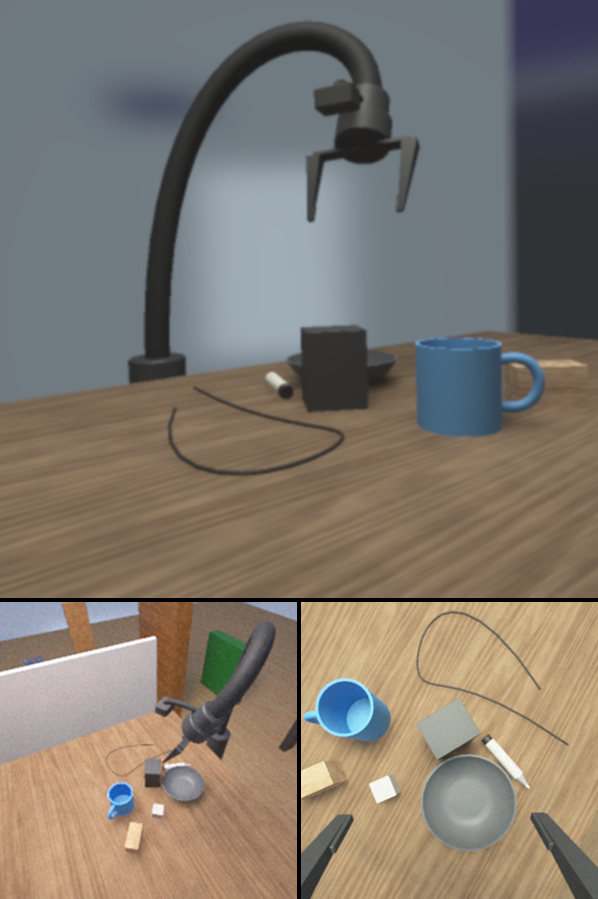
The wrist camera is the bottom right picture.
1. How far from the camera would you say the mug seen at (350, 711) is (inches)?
The depth is 13.1 in.
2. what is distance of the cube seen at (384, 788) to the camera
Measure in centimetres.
29.9 cm.
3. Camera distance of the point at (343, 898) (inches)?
Roughly 12.7 in from the viewpoint.
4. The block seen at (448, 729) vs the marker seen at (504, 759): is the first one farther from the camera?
No
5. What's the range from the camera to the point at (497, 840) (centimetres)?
Close to 29.3 cm.
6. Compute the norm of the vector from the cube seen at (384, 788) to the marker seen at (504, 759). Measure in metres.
Approximately 0.195 m.
